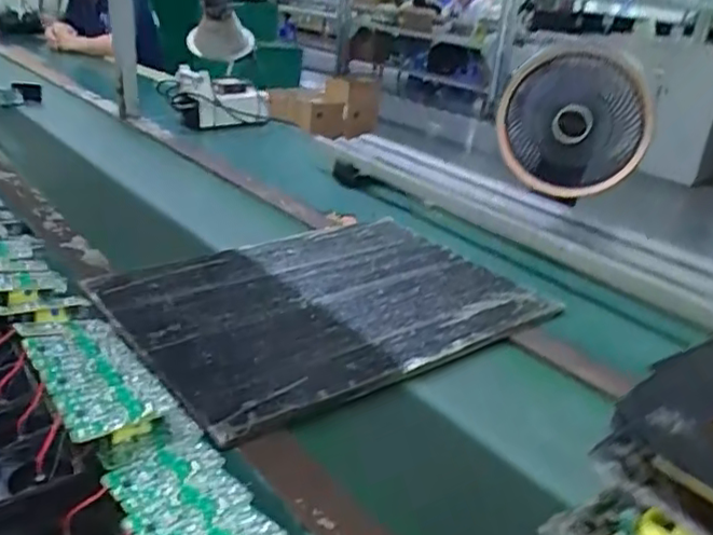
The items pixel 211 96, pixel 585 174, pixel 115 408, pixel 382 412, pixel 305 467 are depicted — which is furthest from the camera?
pixel 211 96

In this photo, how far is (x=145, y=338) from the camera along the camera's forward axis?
664 mm

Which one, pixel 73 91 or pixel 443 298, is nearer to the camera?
pixel 443 298

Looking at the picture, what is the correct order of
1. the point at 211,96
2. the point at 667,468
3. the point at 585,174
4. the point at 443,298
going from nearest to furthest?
the point at 667,468
the point at 443,298
the point at 585,174
the point at 211,96

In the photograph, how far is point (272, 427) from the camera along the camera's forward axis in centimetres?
57.7

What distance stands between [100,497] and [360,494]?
252 millimetres

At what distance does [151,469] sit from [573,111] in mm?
964

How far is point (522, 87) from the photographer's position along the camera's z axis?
116.0cm

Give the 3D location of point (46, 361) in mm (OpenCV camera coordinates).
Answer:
(-205, 63, 448)

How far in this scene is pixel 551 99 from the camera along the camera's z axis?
3.892 ft

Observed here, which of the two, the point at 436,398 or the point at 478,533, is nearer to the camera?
the point at 478,533

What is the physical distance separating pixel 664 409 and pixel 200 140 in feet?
4.452

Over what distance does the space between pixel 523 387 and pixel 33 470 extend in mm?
463

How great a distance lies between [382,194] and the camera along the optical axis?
1.159 meters

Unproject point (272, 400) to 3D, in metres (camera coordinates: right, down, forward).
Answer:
(-0.076, 0.120, 0.607)

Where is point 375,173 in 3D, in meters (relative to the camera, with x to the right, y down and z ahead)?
(0.034, -0.164, 1.176)

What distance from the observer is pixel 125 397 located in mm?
430

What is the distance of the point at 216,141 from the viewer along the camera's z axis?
58.88 inches

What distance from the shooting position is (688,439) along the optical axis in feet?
0.899

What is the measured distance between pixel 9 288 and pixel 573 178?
38.67 inches

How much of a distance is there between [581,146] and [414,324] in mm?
623

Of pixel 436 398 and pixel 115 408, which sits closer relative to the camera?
pixel 115 408

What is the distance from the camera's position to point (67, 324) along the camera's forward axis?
0.505 m
